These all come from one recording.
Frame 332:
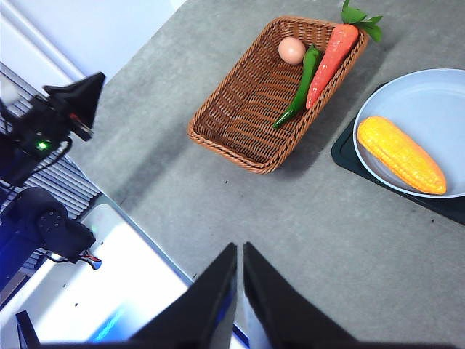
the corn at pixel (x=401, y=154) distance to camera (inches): 16
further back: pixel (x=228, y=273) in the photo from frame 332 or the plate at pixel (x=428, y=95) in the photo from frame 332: plate at pixel (x=428, y=95) in the photo from frame 332
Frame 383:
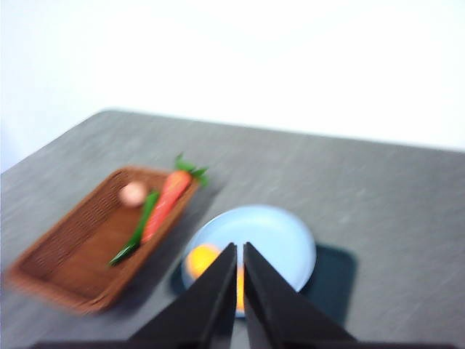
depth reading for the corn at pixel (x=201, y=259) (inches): 19
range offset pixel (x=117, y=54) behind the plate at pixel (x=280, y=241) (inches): 14
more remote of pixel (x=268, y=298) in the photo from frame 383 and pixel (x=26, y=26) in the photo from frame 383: pixel (x=26, y=26) in the photo from frame 383
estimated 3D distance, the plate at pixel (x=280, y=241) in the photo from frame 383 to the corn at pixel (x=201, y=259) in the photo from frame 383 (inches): 5
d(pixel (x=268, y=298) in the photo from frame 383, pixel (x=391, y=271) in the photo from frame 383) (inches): 19
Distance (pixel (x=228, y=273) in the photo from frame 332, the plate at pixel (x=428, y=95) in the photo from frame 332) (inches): 19
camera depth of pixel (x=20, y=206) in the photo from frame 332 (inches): 19
